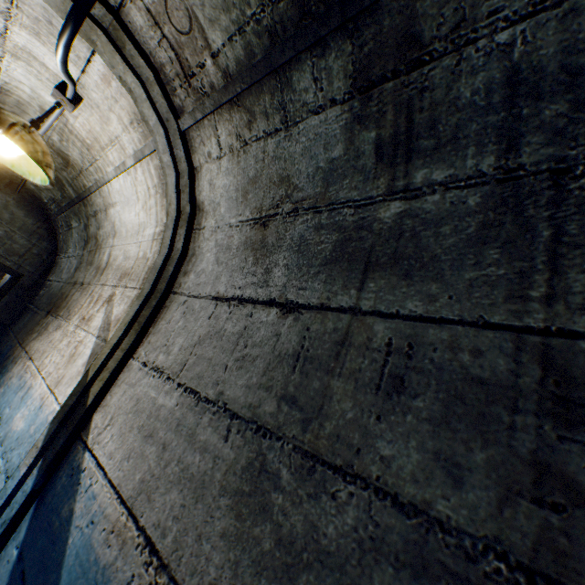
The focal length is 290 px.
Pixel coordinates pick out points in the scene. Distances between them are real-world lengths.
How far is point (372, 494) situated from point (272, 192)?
0.97 meters

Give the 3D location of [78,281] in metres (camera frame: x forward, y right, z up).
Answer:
(2.69, -1.97, 0.10)

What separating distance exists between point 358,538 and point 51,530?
40.9 inches

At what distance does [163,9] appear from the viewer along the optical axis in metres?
1.10

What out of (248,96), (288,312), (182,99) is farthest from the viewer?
(182,99)

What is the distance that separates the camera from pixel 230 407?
80cm

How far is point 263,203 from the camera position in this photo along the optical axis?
3.71 feet

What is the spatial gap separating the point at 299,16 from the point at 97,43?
101 cm

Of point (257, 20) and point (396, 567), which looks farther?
point (257, 20)

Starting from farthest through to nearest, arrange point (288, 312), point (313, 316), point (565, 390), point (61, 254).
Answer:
point (61, 254)
point (288, 312)
point (313, 316)
point (565, 390)

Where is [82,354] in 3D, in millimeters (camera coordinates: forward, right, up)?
(1646, -1180, -347)

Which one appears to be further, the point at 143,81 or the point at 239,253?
the point at 143,81

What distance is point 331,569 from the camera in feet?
1.57

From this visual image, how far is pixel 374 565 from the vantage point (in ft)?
1.48

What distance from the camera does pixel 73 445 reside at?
3.75 ft

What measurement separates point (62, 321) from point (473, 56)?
2842mm

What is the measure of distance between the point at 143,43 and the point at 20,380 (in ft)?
7.27

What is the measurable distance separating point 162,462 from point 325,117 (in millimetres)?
1140

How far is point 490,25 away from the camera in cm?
62

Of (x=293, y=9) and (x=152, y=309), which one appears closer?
(x=293, y=9)

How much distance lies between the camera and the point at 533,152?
581 mm

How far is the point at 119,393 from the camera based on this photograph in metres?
1.17

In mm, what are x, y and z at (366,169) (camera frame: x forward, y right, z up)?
(842, 212, 354)
